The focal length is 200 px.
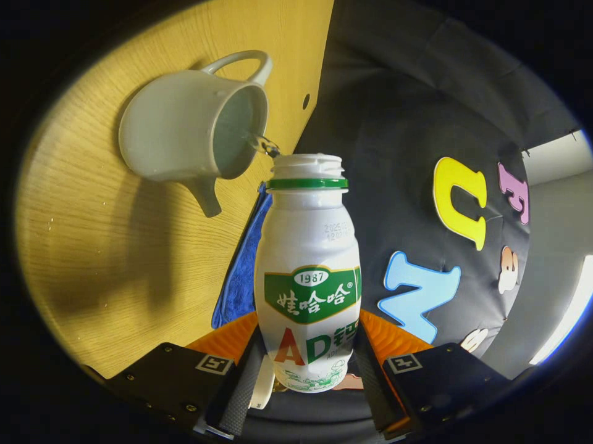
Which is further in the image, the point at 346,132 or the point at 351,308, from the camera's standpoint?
the point at 346,132

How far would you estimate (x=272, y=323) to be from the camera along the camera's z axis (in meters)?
0.089

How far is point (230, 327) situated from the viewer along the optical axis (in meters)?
0.104

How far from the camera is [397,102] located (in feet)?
1.641

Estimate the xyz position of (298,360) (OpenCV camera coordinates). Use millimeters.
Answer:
(-1, 89, 87)

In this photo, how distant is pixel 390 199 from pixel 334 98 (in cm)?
42.4

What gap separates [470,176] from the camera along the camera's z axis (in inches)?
19.40

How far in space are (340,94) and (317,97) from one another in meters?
0.081

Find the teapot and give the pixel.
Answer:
[189,127]

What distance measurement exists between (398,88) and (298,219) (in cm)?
75.2

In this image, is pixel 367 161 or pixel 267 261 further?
pixel 367 161

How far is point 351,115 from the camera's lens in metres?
0.543

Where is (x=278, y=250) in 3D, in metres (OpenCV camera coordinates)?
(-0.008, 0.014, 0.083)

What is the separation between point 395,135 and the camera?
525 millimetres

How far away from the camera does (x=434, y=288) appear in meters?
0.442

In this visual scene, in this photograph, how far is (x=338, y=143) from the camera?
54.2cm

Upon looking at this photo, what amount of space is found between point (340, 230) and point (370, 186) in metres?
0.474

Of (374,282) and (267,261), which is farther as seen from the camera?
(374,282)
